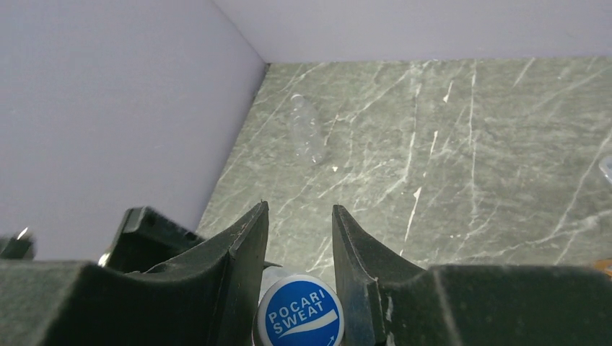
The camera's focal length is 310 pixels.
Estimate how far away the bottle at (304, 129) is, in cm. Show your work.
Real size ≈ 7.6 cm
Endpoints: (289, 133), (319, 126)
Size in pixels = sqrt((319 - 289)^2 + (133 - 126)^2) = 31 px
Distance from the camera = focal length * real size / size in pixels = 310 * 7.6 / 31 = 76.0 cm
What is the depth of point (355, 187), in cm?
61.7
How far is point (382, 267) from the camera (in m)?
0.075
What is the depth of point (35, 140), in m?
0.526
